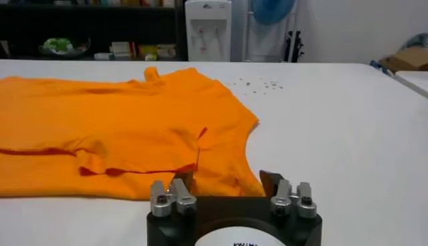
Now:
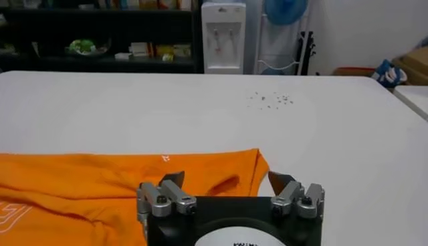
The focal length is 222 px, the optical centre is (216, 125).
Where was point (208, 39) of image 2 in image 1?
[193, 37]
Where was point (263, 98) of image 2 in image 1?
[247, 84]
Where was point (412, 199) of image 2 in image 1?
out of view
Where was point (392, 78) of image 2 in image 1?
hidden
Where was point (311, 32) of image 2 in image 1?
[298, 32]
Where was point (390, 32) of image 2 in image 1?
[376, 33]
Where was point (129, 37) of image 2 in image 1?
[109, 36]
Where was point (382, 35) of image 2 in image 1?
[368, 35]
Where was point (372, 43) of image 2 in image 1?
[358, 44]
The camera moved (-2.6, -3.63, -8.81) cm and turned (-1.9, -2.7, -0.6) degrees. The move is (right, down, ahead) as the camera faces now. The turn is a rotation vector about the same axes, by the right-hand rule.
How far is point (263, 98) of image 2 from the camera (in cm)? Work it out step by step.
In image 1: (247, 84)
Lens distortion: small
Corrected for the turn = (247, 84) rotated by (1.9, 2.7, 0.6) degrees = (258, 76)
Shift in y = 76 - 98 = -22 px
Pixels from centre = 76 - 125 = -49 px
Depth = (focal length · move down - pixels from centre · move ahead) / shift = (222 · (-3.63) - (-49) · (-8.81)) / (-22) = (-805.86 - 431.69) / (-22) = -1237.55 / (-22) = 56.3 cm
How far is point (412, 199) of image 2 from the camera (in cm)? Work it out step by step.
In image 1: out of view, so can't triangulate
Depth by eye ≈ 30.9 cm
